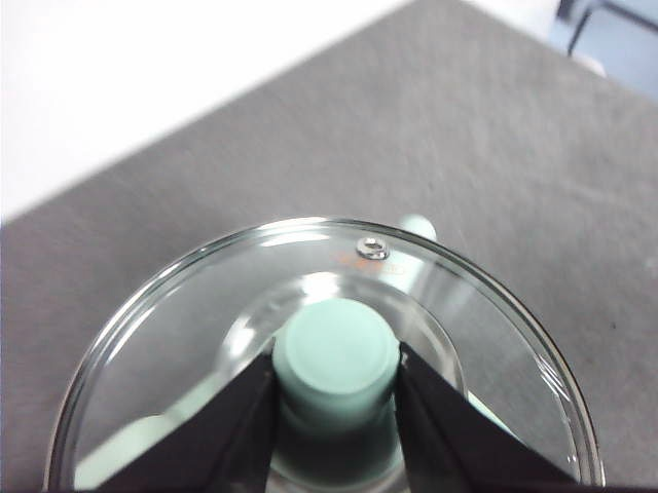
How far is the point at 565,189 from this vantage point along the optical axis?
0.582 meters

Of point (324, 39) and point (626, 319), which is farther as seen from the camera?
point (324, 39)

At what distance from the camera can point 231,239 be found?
0.594 ft

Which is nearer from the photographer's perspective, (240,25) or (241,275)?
(241,275)

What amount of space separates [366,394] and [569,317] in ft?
1.460

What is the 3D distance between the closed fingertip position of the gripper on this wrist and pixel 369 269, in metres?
0.068

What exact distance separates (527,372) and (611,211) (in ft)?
1.604

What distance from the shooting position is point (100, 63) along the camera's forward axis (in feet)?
1.582

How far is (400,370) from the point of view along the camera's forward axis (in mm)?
105

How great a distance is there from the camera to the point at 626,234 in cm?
54.6

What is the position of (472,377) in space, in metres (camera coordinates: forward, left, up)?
(0.174, -0.050, -0.048)

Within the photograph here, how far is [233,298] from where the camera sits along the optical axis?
176 mm

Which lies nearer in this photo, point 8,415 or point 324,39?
point 8,415

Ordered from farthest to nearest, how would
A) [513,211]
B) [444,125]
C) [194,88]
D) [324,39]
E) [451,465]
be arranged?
[324,39] → [444,125] → [194,88] → [513,211] → [451,465]

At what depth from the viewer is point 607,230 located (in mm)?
548

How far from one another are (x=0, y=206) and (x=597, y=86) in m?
0.801

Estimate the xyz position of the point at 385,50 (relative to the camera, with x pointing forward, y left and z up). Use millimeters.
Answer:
(726, -75, 304)

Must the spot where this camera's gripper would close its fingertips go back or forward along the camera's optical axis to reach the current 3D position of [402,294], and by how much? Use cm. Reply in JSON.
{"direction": "forward", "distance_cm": 6.1}

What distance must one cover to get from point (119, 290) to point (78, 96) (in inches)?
8.18

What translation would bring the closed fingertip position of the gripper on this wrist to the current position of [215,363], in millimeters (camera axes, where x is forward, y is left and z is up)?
(45, 45, -12)

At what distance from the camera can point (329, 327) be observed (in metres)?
0.114

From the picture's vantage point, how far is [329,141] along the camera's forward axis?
61.0 cm

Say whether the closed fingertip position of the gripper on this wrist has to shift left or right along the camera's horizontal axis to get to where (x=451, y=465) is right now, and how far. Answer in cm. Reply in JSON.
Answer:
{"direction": "right", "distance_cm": 1.7}

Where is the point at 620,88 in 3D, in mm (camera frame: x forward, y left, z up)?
(699, -423, 236)

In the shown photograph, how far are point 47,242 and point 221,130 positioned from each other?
0.241m

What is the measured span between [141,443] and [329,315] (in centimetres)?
8.0

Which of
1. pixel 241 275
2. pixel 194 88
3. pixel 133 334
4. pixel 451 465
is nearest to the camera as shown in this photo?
pixel 451 465
